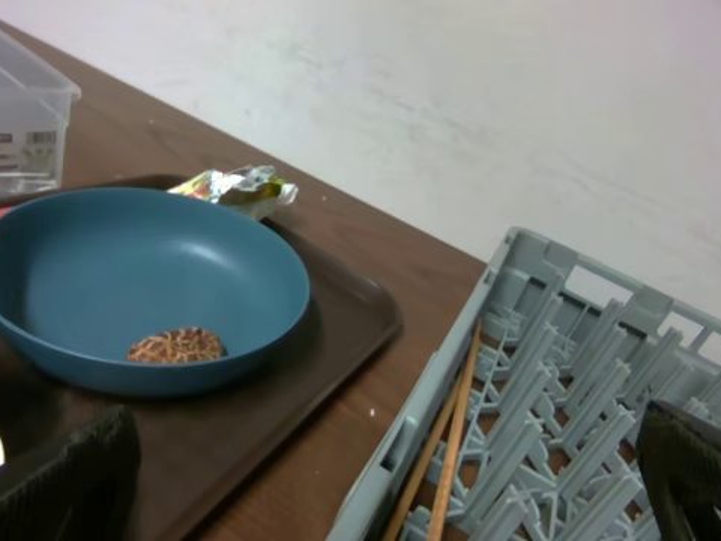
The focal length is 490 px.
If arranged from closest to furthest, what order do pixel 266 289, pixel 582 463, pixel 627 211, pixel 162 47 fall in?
1. pixel 582 463
2. pixel 266 289
3. pixel 627 211
4. pixel 162 47

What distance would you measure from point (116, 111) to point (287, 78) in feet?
0.756

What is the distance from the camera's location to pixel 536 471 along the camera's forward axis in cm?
33.3

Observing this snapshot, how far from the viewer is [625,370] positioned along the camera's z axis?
31.5cm

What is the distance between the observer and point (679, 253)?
1.707 ft

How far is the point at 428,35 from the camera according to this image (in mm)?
560

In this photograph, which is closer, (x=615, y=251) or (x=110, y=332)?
(x=110, y=332)

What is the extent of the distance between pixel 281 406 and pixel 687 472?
0.275m

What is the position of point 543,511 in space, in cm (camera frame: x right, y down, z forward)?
(11.7, 15.4, 30.3)

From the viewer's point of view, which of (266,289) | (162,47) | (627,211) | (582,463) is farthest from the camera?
(162,47)

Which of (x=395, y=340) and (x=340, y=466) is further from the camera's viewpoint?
(x=395, y=340)

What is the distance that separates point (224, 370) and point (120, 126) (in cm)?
47.1

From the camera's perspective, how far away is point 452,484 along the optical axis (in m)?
0.281

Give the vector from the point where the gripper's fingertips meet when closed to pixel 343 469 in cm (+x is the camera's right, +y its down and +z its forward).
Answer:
(-1.6, 8.7, 20.4)

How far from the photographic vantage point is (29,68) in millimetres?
448

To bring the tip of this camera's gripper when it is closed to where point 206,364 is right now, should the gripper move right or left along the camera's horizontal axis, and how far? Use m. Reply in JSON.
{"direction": "left", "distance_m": 0.089}

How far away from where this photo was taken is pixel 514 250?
0.465m

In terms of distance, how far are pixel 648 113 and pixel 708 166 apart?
0.272 feet

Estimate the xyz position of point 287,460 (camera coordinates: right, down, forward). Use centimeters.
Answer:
(-4.3, 11.3, 29.3)

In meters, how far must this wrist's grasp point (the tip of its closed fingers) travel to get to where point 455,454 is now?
0.221

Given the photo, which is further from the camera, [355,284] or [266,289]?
[355,284]

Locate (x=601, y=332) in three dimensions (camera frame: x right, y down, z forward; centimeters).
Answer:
(23.3, 6.0, 45.5)

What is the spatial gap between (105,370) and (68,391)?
1.99 inches

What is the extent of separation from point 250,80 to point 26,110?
0.340 m

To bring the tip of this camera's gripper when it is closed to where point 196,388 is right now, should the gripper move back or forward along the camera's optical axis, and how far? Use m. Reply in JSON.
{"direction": "forward", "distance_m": 0.194}

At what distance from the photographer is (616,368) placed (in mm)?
320

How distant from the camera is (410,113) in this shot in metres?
0.599
